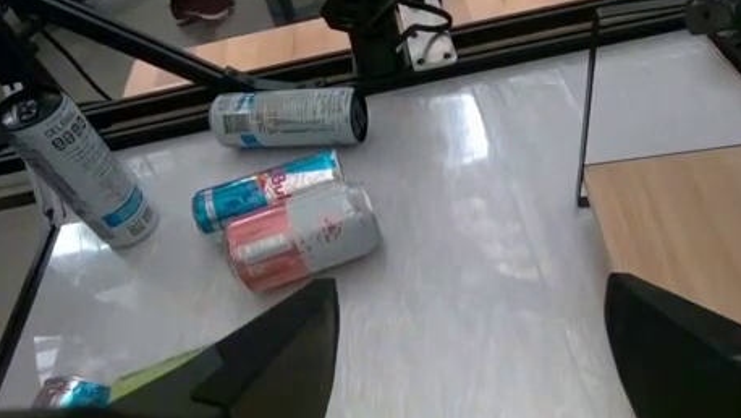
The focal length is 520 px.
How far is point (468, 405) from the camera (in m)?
0.370
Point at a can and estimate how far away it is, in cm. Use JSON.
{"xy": [57, 141], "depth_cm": 41.0}
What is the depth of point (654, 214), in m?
0.388
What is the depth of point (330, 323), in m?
0.093
